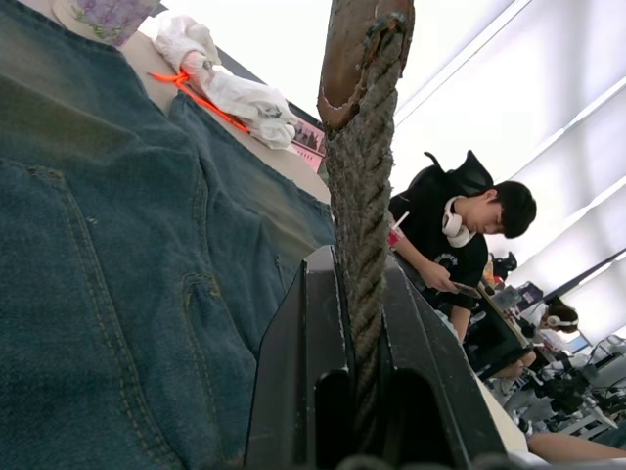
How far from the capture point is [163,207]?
0.267 m

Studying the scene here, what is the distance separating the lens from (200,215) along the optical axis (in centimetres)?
29.4

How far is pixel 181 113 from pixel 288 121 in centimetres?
26.1

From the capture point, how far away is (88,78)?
1.029 feet

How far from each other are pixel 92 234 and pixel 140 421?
104mm

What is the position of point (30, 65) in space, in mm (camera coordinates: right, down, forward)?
(-197, -119, 269)

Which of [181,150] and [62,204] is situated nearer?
[62,204]

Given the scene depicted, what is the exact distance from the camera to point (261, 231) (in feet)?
1.160

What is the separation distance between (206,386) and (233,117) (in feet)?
1.478

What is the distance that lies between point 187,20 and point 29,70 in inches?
13.49

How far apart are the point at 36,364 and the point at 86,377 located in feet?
0.060

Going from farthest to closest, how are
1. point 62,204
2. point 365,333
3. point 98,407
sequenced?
point 62,204 > point 98,407 > point 365,333

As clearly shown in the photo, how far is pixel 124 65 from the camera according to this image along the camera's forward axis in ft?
1.225

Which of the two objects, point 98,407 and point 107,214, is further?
point 107,214

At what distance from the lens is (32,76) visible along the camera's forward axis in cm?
25.9

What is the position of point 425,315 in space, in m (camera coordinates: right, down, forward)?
(0.021, 0.015, 0.067)

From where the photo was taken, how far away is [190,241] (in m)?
0.264

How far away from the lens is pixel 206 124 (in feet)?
1.470

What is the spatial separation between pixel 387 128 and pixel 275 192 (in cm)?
42.5

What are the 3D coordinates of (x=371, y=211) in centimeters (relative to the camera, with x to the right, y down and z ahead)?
(1.0, -0.3, 6.2)

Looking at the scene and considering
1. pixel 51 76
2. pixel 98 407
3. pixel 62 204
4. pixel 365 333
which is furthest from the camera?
pixel 51 76

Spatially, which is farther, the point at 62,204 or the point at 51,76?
the point at 51,76

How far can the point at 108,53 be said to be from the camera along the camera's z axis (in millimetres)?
365
